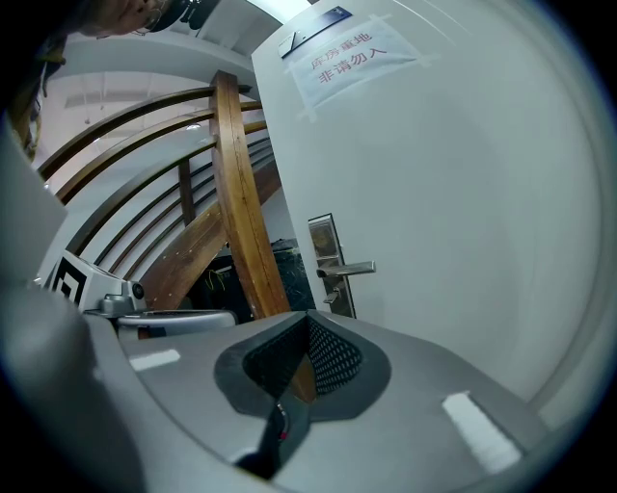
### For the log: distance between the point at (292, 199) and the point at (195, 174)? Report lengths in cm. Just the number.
200.0

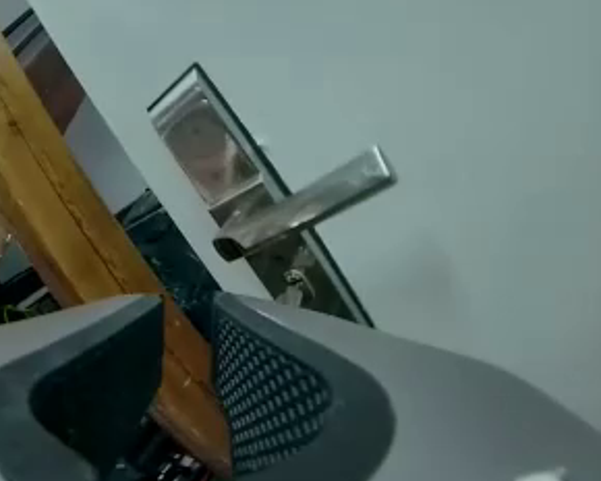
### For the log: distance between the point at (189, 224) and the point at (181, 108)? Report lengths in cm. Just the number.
11.9

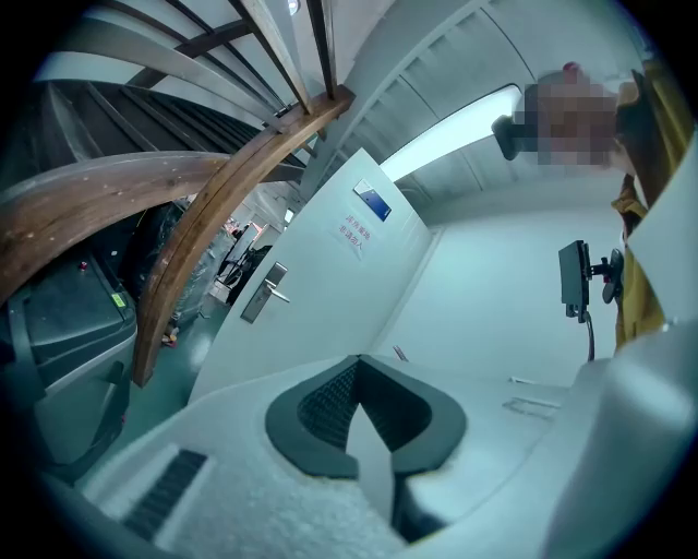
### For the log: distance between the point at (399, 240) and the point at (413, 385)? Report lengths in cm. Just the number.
108.9

